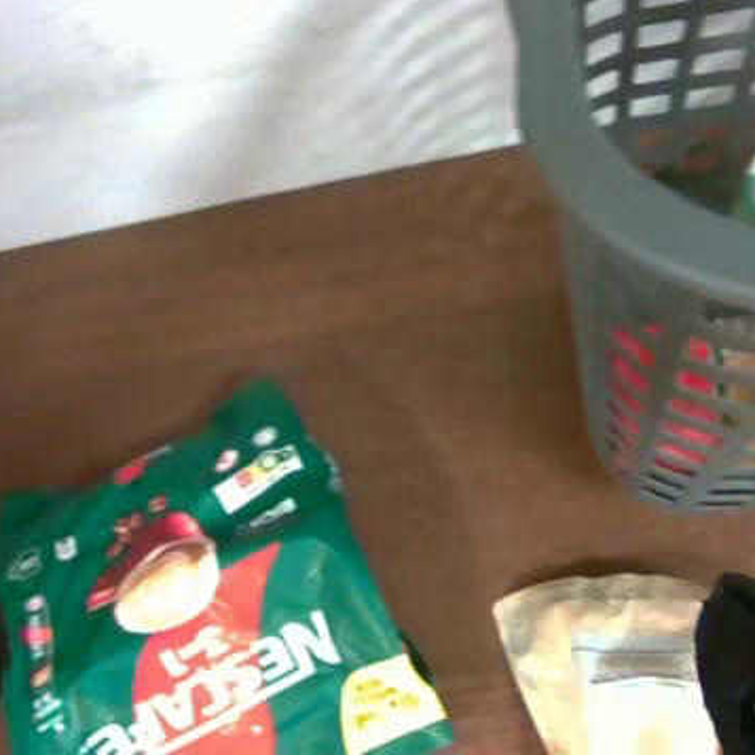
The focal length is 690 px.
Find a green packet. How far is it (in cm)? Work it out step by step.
Position in the image: (206, 639)
Edge pixels: (7, 715), (362, 558)
Size in pixels = sqrt((362 - 7)^2 + (715 - 558)^2) = 388 px
True size: about 18.9 cm
Depth = focal length * true size / size in pixels = 690 * 18.9 / 388 = 33.6 cm
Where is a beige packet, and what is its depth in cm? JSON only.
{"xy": [595, 631], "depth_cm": 33.3}
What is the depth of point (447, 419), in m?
0.447
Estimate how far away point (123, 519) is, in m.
0.387
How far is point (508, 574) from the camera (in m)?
0.390
